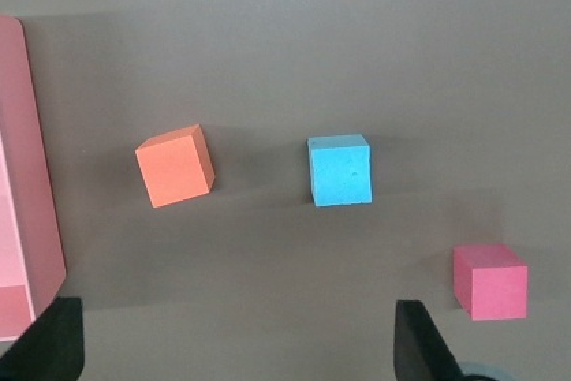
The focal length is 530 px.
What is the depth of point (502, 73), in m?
0.573
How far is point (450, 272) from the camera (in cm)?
61.0
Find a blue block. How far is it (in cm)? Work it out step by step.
Location: (339, 157)
Edges: (310, 172), (369, 168)
Size in the image = √((369 - 310)² + (172 - 168)²) = 59 px
Physical size ≈ 5.8 cm
Distance from the camera = focal length × physical size / size in the image = 530 × 5.8 / 59 = 52.1 cm
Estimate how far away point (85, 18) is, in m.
0.562
